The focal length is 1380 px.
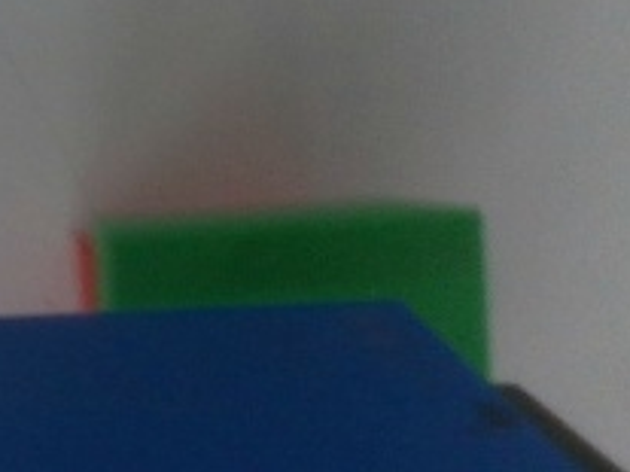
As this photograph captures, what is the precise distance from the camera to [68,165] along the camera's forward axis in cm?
27.0

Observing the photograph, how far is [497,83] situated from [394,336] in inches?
4.48

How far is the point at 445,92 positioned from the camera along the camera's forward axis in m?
0.288

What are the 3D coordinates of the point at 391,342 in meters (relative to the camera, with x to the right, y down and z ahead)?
(0.010, 0.014, 0.187)

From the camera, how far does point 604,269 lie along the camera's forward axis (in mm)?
297

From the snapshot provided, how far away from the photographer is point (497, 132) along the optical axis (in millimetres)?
291

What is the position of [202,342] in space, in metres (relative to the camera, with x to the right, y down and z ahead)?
(-0.013, 0.012, 0.160)

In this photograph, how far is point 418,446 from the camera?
0.118 meters

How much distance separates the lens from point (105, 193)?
272 mm

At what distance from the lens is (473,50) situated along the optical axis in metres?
0.289

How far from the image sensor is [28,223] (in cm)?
26.9

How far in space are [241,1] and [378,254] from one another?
94mm

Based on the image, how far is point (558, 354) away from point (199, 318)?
140 millimetres

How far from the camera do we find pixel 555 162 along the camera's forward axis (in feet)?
0.964

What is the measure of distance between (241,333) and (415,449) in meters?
0.049

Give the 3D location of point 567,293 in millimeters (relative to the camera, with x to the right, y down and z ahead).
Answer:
(51, 12, 295)
